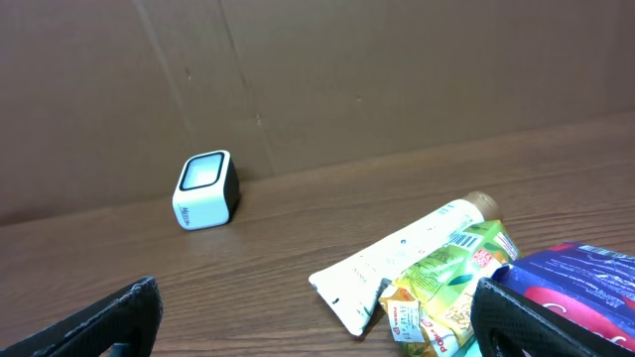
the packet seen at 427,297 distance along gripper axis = 123 mm.
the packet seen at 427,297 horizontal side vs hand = Right.
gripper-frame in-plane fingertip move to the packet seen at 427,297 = 90 mm right / 125 mm down.
